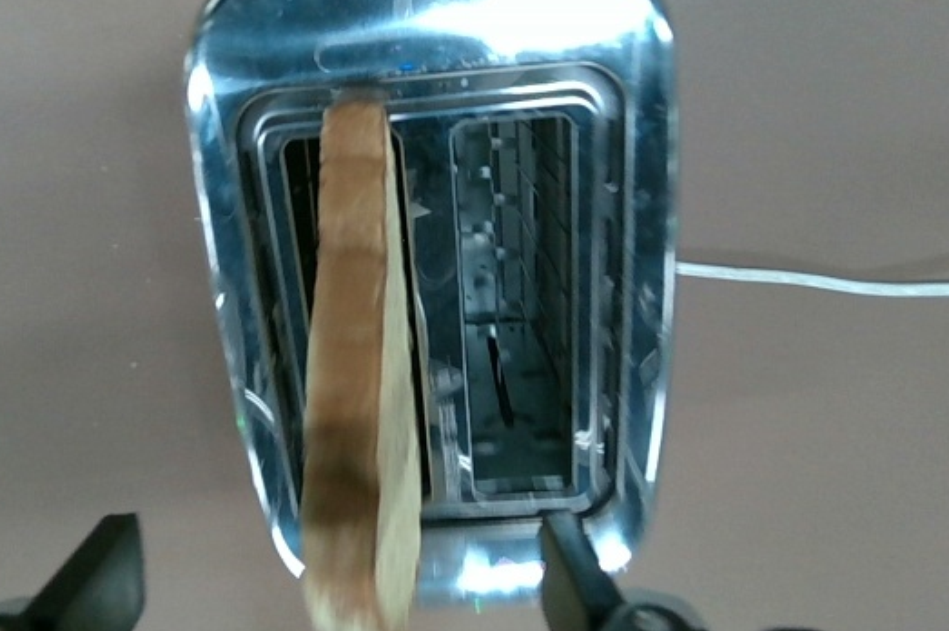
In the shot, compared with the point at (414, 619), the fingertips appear higher.
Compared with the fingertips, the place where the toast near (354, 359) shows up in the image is higher.
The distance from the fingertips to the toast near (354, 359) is 40 mm.
